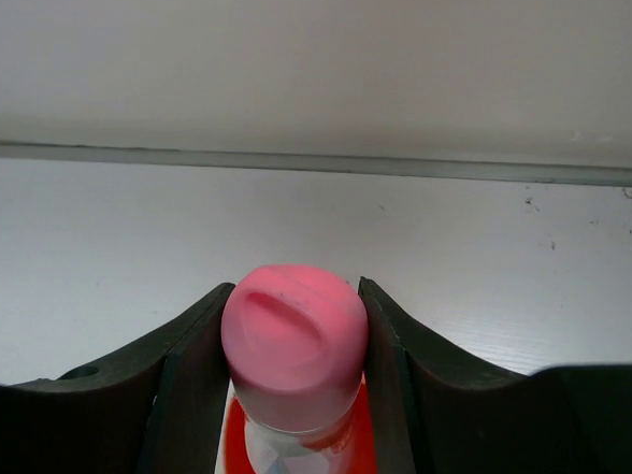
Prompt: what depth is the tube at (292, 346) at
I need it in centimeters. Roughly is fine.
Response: That's 11 centimeters.

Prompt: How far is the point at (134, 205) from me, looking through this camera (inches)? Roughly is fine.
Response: 18 inches, roughly.

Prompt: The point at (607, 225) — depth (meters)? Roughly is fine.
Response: Approximately 0.35 meters.

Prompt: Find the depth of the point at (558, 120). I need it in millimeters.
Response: Looks like 344 millimeters.

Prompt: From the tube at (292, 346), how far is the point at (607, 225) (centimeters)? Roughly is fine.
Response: The distance is about 35 centimeters.

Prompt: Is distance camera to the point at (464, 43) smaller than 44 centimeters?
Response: yes

